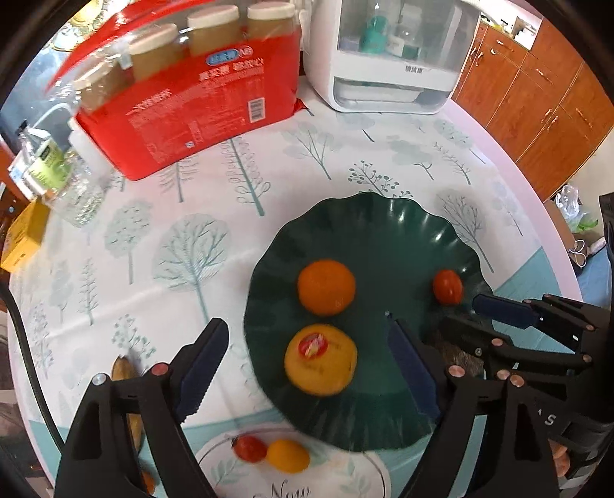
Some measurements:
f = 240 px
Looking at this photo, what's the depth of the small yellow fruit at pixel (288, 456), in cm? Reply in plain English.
The z-distance from the camera to the small yellow fruit at pixel (288, 456) is 13.8 cm.
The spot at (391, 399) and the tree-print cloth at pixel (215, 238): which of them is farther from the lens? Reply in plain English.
Comparing the spot at (391, 399) with the tree-print cloth at pixel (215, 238), the object at greater depth is the tree-print cloth at pixel (215, 238).
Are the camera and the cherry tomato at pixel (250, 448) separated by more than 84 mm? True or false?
True.
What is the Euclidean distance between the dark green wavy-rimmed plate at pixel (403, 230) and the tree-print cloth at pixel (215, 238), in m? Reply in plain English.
The dark green wavy-rimmed plate at pixel (403, 230) and the tree-print cloth at pixel (215, 238) are 0.196 m apart.
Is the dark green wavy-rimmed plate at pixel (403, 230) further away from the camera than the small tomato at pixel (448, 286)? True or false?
True.
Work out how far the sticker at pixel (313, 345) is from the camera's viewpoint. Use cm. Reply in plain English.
The sticker at pixel (313, 345) is at a depth of 14.8 cm.
